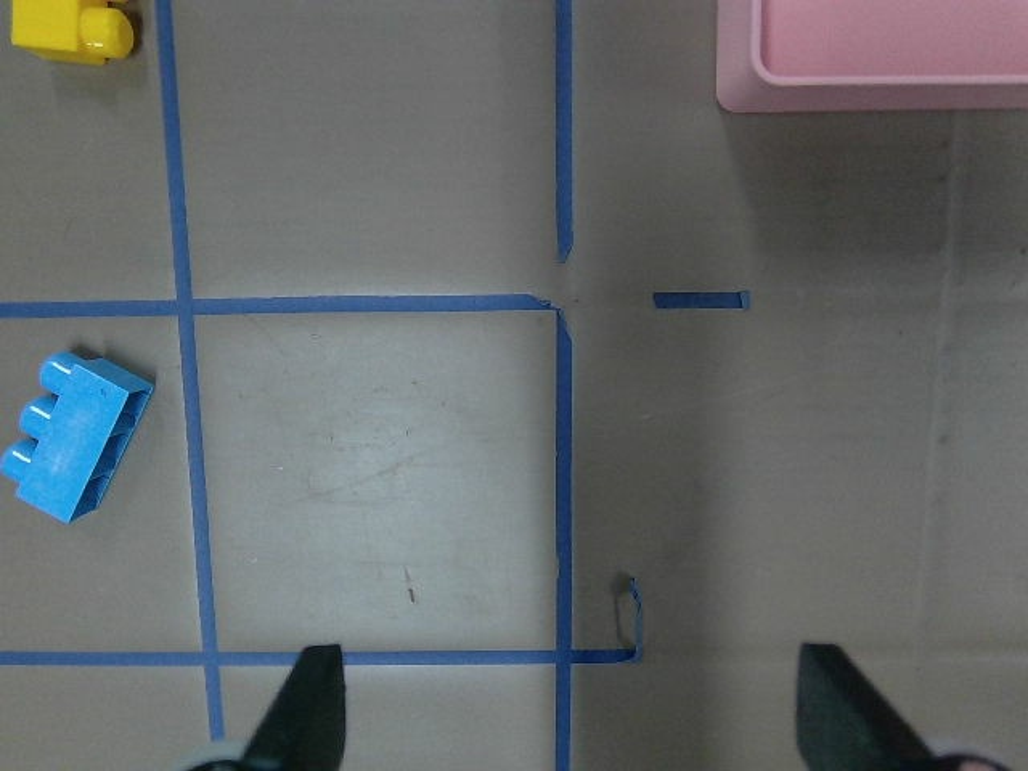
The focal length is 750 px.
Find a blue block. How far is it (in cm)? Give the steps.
Location: (73, 437)
Edge pixels: (39, 508), (106, 359)
Size in the image = √((106 - 39)² + (508 - 359)²) = 163 px
Actual size ≈ 10.4 cm
Depth = focal length × actual size / size in the image = 750 × 10.4 / 163 = 47.9 cm
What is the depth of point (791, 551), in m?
0.512
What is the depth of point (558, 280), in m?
0.475
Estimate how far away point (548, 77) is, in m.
0.449
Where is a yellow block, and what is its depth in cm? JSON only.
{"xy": [65, 28], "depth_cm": 42.6}
